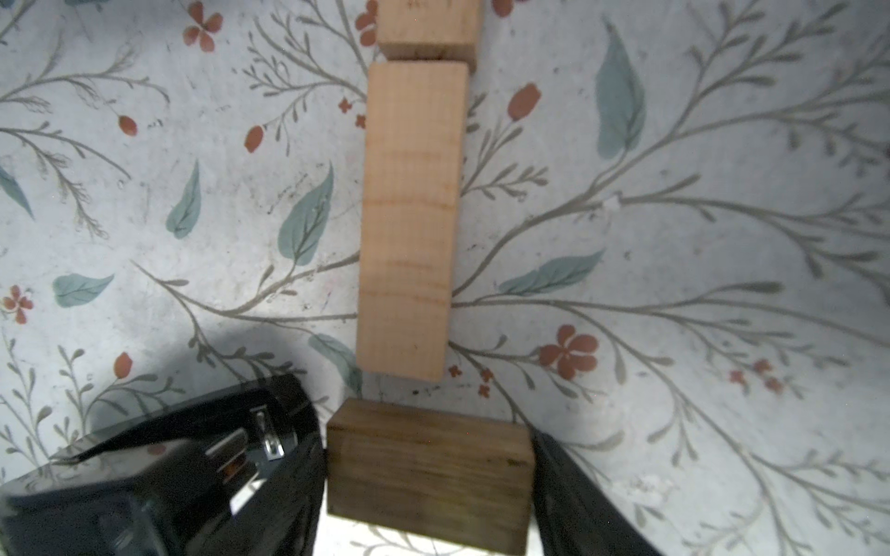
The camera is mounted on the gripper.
1. What's the straight-line gap from fingertip to the darker wood block near <428, 475>? Tell me briefly.
From the fingertips, the distance to the darker wood block near <428, 475> comes to 1.0 centimetres.
